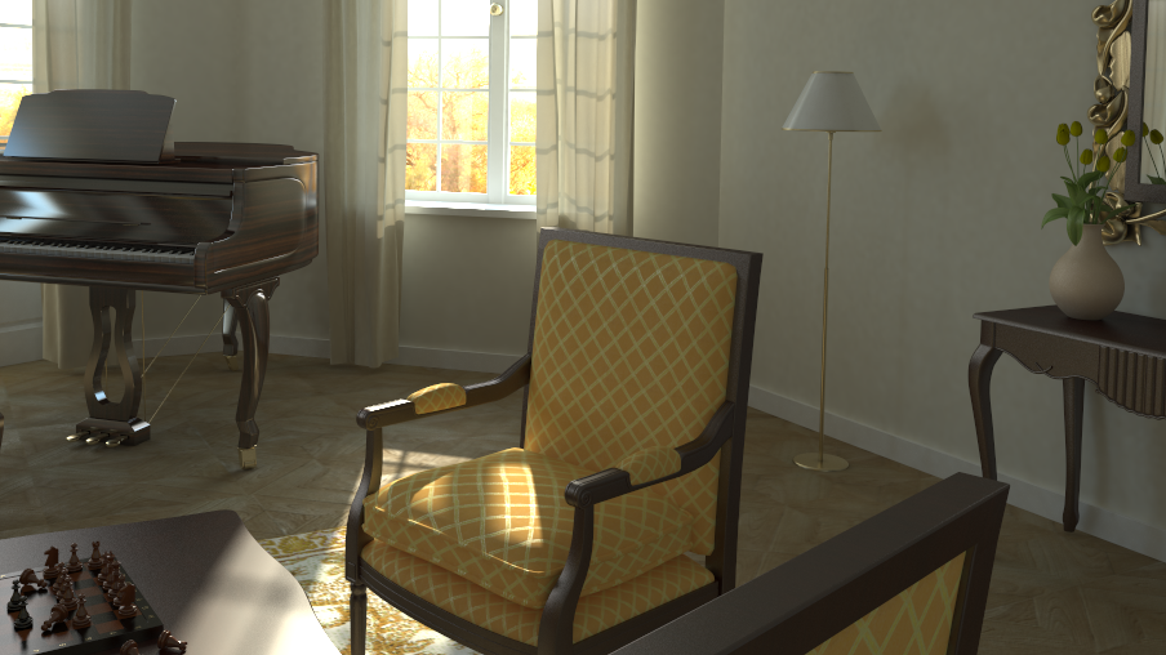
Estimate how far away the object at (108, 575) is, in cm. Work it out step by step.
Edges: (112, 552), (105, 591)
Physical span: about 7.3 cm
Apparent span = sqrt((112 - 105)^2 + (591 - 552)^2) = 40 px
Focal length: about 1140 px
Distance from the camera = focal length * physical span / apparent span = 1140 * 7.3 / 40 = 208.1 cm
